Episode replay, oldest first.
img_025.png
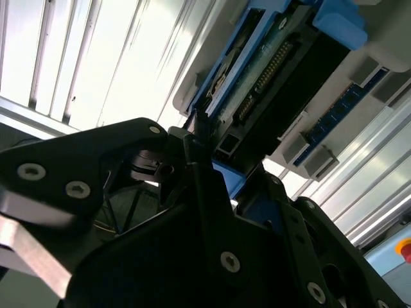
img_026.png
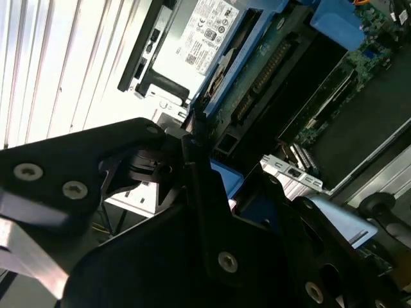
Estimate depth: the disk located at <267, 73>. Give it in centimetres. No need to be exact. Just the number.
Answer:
11
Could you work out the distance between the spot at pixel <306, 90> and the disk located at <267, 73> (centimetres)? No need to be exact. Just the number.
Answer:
2
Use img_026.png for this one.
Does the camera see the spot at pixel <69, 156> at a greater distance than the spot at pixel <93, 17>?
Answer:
no
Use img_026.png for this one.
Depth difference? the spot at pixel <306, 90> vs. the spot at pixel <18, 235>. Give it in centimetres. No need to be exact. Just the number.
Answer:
5
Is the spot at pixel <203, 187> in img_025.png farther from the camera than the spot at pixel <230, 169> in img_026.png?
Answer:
no
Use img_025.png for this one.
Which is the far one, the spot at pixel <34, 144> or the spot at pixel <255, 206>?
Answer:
spot at pixel <255, 206>
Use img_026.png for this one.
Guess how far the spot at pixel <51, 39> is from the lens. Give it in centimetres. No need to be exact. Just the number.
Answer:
43
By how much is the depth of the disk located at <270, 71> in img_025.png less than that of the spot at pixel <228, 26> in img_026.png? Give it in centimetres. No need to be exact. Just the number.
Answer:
17
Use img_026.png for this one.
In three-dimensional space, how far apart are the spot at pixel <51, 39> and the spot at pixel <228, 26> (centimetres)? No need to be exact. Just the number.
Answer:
34
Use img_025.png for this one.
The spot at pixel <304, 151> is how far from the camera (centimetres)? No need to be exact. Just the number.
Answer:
29
